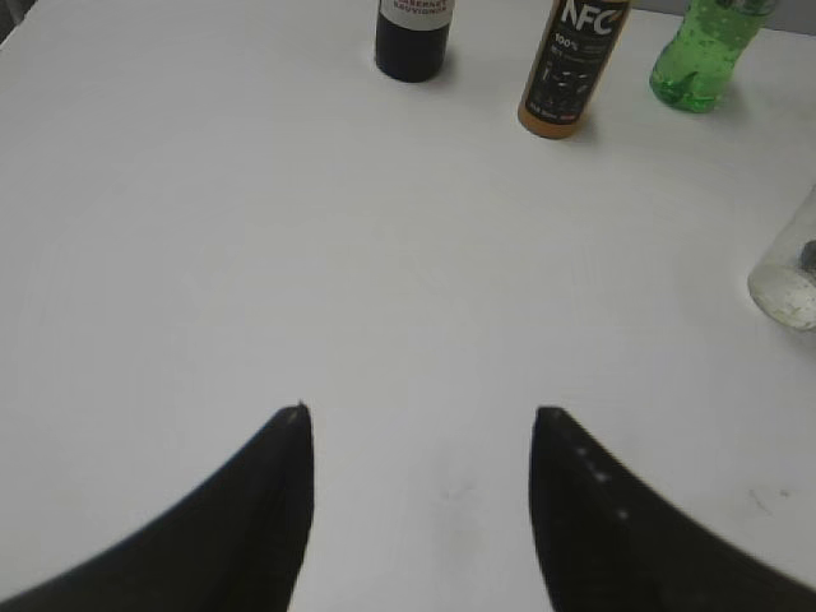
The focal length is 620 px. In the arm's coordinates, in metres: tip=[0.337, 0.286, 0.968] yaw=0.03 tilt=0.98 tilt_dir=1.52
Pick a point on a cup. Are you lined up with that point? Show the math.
Cup: at (792, 273)
Where the gripper would land if it went straight down: below the image
Gap right in the image ~ 0.263 m
Gap up in the image ~ 0.201 m
Image right, in the arm's axes = (cos(yaw), sin(yaw)) = (cos(0.03), sin(0.03)) = (1.000, 0.030)
Image up, in the arm's axes = (-sin(yaw), cos(yaw)) = (-0.030, 1.000)
Move = gap right * image right + gap up * image up = 0.263 * (1.000, 0.030) + 0.201 * (-0.030, 1.000) = (0.257, 0.209) m
Target = tip + move = (0.337, 0.286) + (0.257, 0.209) = (0.594, 0.495) m
Distance to move = sqrt(0.257**2 + 0.209**2) = 0.331 m
Lined up (within 0.02 m)? 0.331 >= 0.02, so no
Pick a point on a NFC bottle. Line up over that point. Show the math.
NFC bottle: at (574, 65)
Where the gripper would land if it went straight down: below the image
Gap right in the image ~ 0.132 m
Gap up in the image ~ 0.357 m
Image right, in the arm's axes = (cos(yaw), sin(yaw)) = (cos(0.03), sin(0.03)) = (1.000, 0.030)
Image up, in the arm's axes = (-sin(yaw), cos(yaw)) = (-0.030, 1.000)
Move = gap right * image right + gap up * image up = 0.132 * (1.000, 0.030) + 0.357 * (-0.030, 1.000) = (0.121, 0.361) m
Target = tip + move = (0.337, 0.286) + (0.121, 0.361) = (0.458, 0.647) m
Distance to move = sqrt(0.121**2 + 0.361**2) = 0.381 m
Lined up before moving (within 0.02 m)? 0.381 >= 0.02, so no
